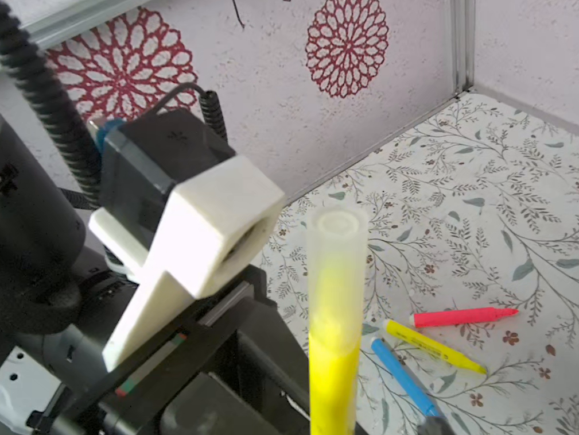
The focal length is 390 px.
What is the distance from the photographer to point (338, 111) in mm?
739

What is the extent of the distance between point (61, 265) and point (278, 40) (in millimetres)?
540

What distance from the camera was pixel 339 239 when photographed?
89 millimetres

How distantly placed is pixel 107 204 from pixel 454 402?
0.402 meters

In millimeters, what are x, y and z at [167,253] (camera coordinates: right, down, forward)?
(-34, 9, 112)

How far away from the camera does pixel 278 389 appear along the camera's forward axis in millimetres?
177

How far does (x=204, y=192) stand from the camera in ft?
0.351

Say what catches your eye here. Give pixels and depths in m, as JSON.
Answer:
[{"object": "translucent whitish plastic cap", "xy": [337, 252], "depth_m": 0.090}]

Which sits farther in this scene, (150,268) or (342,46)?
(342,46)

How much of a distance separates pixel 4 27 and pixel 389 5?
2.269 ft

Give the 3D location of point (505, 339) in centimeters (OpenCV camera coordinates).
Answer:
(24.6, 13.0, 41.6)

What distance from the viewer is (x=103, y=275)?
0.194 meters

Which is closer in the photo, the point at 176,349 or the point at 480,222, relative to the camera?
the point at 176,349

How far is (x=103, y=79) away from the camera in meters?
0.562

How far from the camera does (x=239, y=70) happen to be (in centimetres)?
62.8

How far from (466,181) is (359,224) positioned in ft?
1.867

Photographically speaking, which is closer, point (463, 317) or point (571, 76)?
point (463, 317)

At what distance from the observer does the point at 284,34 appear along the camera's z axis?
0.626m
